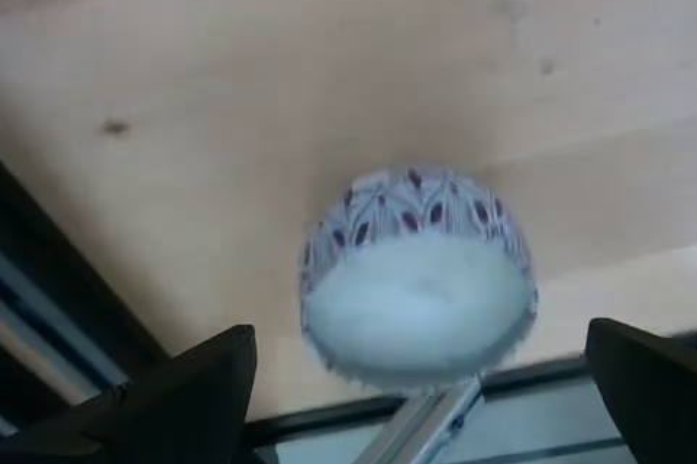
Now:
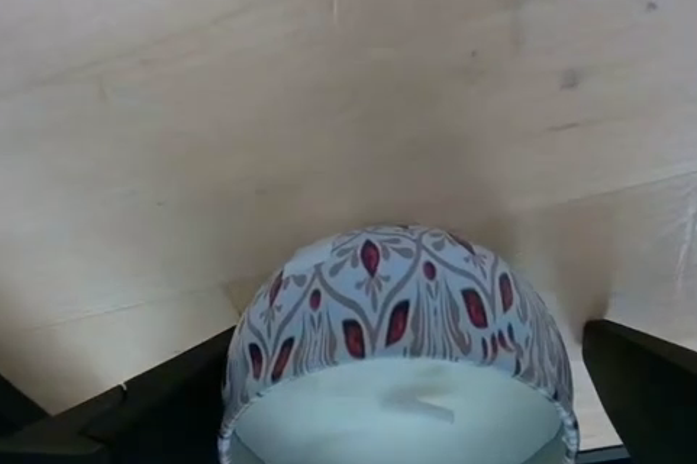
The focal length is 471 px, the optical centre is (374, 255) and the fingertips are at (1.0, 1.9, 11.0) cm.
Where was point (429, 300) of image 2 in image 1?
[454, 203]
